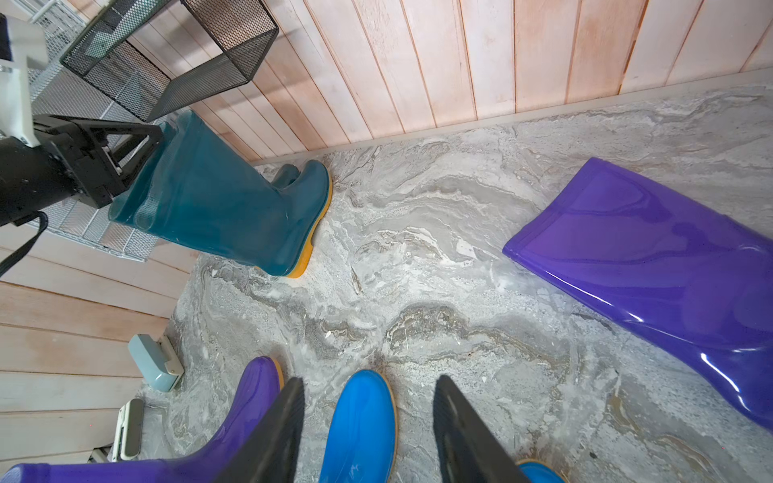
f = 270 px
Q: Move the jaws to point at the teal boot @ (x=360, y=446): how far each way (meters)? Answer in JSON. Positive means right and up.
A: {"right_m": -0.013, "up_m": -0.262}
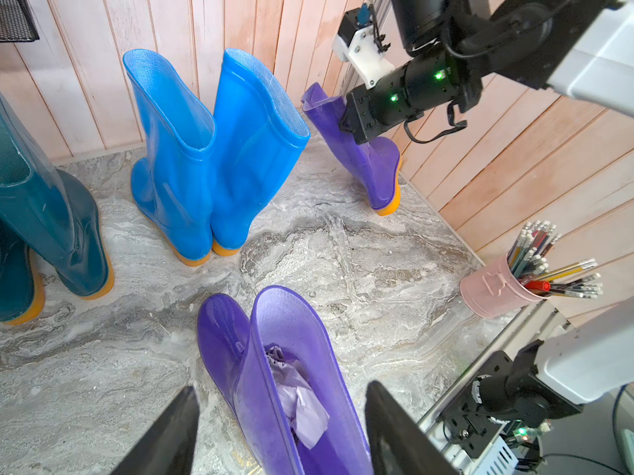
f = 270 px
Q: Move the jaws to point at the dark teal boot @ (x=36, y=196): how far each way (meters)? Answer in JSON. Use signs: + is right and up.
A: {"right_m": -0.204, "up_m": 0.020}
